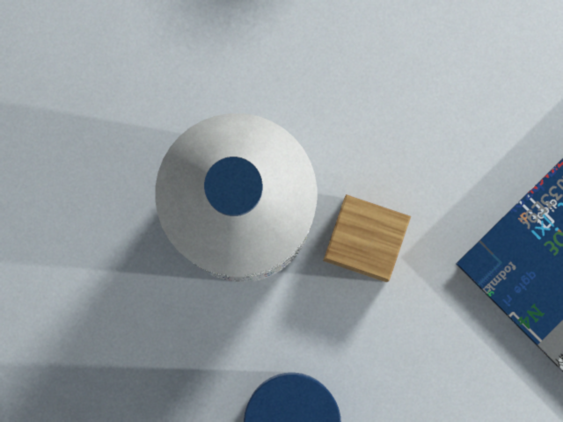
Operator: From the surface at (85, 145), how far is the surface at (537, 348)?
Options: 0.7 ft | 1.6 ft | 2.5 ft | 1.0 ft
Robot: 1.0 ft
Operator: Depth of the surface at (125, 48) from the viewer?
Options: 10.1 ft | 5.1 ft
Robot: 5.1 ft
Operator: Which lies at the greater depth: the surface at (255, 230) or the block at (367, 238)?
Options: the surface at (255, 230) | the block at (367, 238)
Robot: the block at (367, 238)
